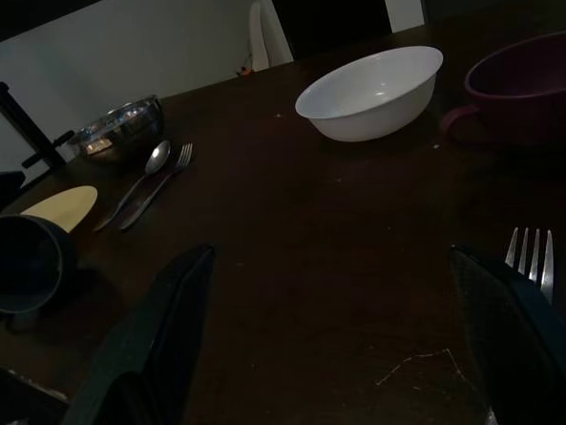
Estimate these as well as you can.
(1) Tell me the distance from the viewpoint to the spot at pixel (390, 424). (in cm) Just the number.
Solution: 17.3
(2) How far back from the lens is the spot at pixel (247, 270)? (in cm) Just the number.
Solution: 30.6
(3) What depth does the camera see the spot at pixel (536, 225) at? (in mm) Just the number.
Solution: 222
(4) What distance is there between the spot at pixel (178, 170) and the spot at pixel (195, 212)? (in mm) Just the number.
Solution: 130
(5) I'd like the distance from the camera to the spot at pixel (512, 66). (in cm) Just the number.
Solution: 27.8
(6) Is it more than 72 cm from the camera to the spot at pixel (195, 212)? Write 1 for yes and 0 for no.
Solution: 0
